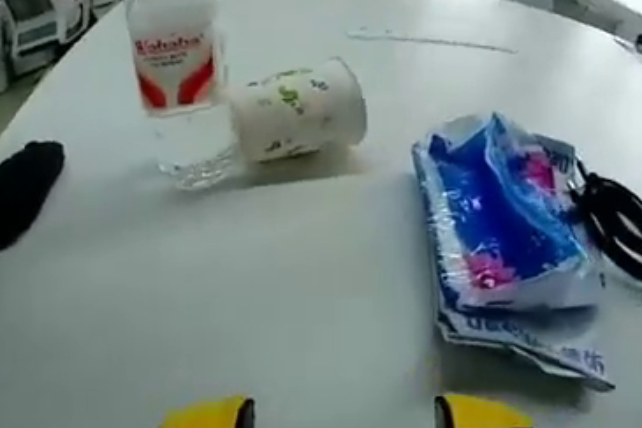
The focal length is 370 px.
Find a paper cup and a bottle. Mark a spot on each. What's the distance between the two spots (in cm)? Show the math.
Paper cup: at (301, 111), depth ≈ 21.7 cm
Bottle: at (171, 11), depth ≈ 14.2 cm
Difference across the image ≈ 6.7 cm
Depth difference = 21.7 − 14.2 = 7.5 cm
Straight-line distance = √(difference across the image² + depth difference²) = √(6.7² + 7.5²) = 10.1 cm
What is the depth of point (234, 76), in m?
0.35
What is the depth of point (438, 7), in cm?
67.6
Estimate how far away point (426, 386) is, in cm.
15.9
